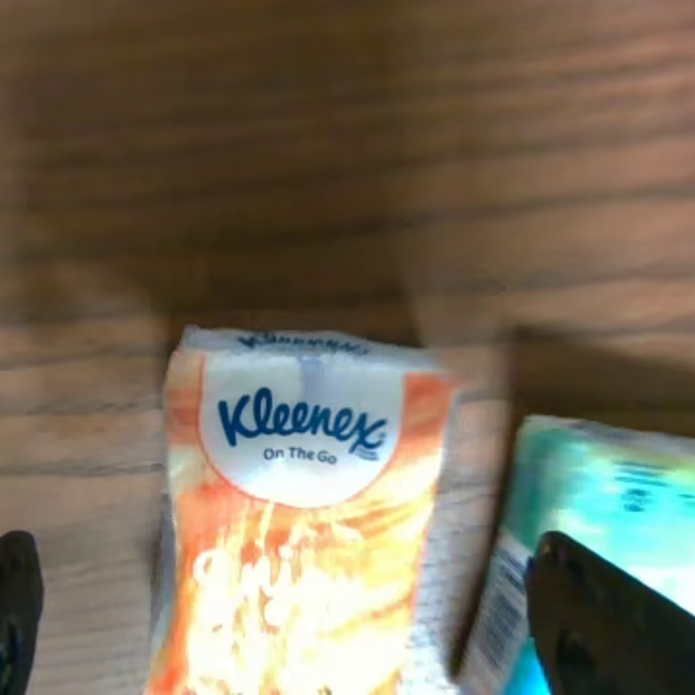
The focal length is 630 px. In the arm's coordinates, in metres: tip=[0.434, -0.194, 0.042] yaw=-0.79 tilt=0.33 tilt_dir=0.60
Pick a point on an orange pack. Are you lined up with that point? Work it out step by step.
Orange pack: at (305, 412)
Spot straight below the gripper: (267, 528)
Gap right in the picture ≈ 0.006 m
Gap up in the picture ≈ 0.021 m
Picture right, in the arm's axes = (cos(yaw), sin(yaw)) = (cos(-0.79), sin(-0.79)) = (0.704, -0.710)
Picture up, in the arm's axes = (-sin(yaw), cos(yaw)) = (0.710, 0.704)
Move = gap right * picture right + gap up * picture up = 0.006 * (0.704, -0.710) + 0.021 * (0.710, 0.704) = (0.019, 0.011) m
Goal = tip + move = (0.434, -0.194) + (0.019, 0.011) = (0.453, -0.183) m
Distance to move = sqrt(0.019^2 + 0.011^2) = 0.022 m
Lined up (within 0.02 m)? 0.022 >= 0.02, so no
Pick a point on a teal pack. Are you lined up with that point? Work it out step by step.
Teal pack: at (692, 512)
Spot straight below the gripper: (267, 528)
Gap right in the picture ≈ 0.078 m
Gap up in the picture ≈ 0.002 m
Picture right, in the arm's axes = (cos(yaw), sin(yaw)) = (cos(-0.79), sin(-0.79)) = (0.704, -0.710)
Picture up, in the arm's axes = (-sin(yaw), cos(yaw)) = (0.710, 0.704)
Move = gap right * picture right + gap up * picture up = 0.078 * (0.704, -0.710) + 0.002 * (0.710, 0.704) = (0.056, -0.054) m
Goal = tip + move = (0.434, -0.194) + (0.056, -0.054) = (0.490, -0.248) m
Distance to move = sqrt(0.056^2 + (-0.054)^2) = 0.078 m
Lined up (within 0.02 m)? 0.078 >= 0.02, so no
